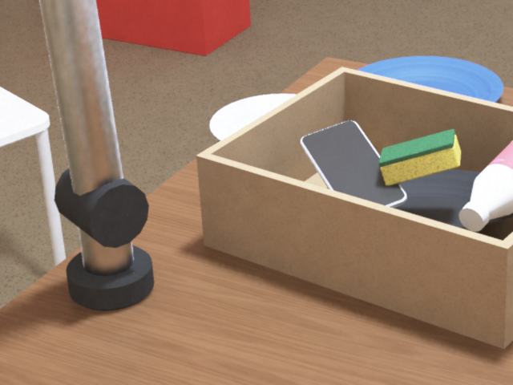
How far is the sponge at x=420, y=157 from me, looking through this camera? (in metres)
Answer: Its depth is about 1.52 m.
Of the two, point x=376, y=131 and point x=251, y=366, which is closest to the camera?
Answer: Pretty sure it's point x=251, y=366.
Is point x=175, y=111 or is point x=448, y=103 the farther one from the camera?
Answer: My answer is point x=175, y=111.
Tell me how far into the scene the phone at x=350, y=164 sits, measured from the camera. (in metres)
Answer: It's 1.57 m away.
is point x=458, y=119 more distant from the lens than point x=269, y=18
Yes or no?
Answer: No
